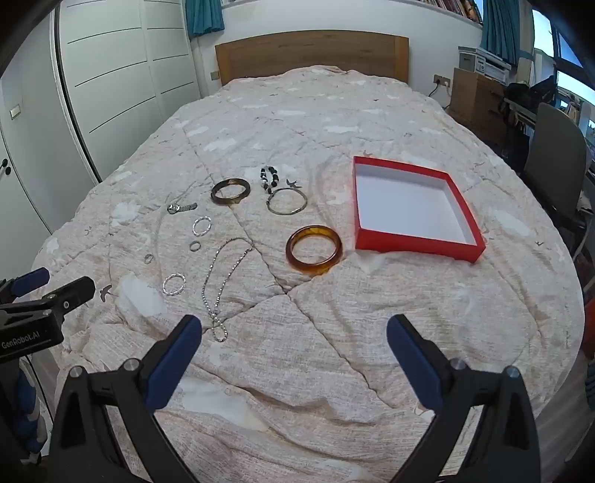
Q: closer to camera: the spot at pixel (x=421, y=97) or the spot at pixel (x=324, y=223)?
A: the spot at pixel (x=324, y=223)
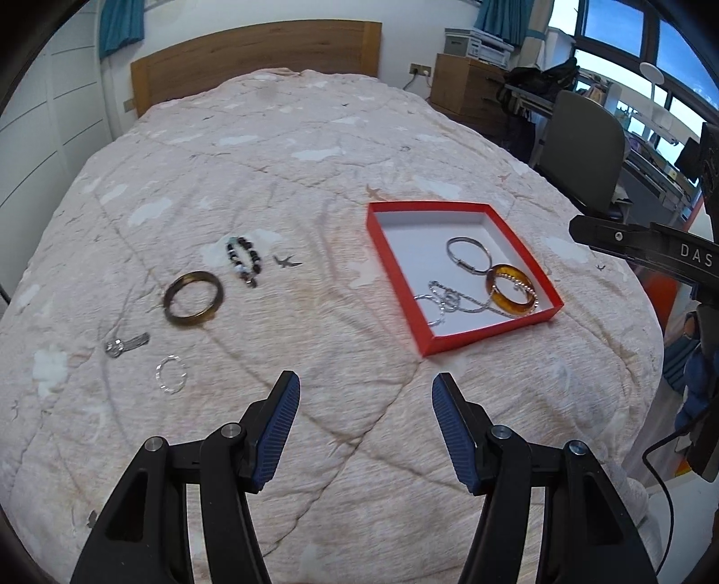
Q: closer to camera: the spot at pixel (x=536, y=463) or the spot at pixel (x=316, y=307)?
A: the spot at pixel (x=536, y=463)
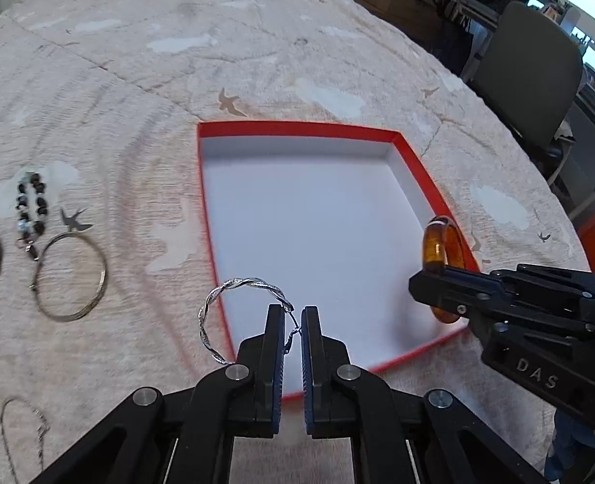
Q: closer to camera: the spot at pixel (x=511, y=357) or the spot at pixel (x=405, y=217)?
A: the spot at pixel (x=511, y=357)
